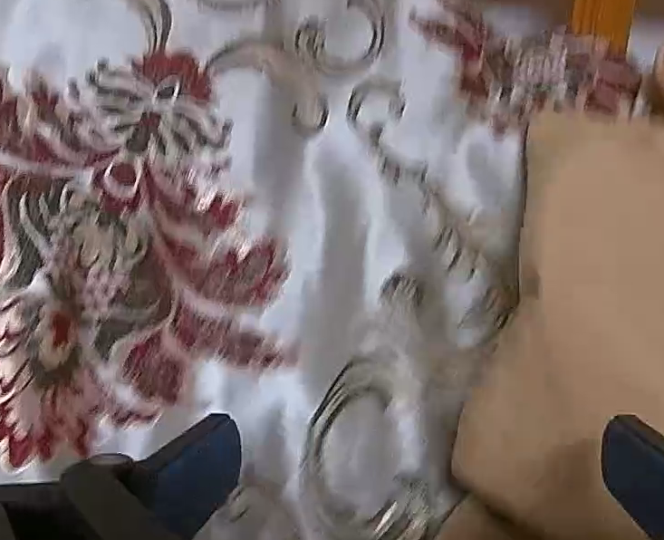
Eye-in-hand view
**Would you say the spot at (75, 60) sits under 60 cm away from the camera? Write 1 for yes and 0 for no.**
1

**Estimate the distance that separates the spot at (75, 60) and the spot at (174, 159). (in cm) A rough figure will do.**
They're about 7 cm apart.

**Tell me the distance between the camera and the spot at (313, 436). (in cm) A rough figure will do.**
About 23 cm.

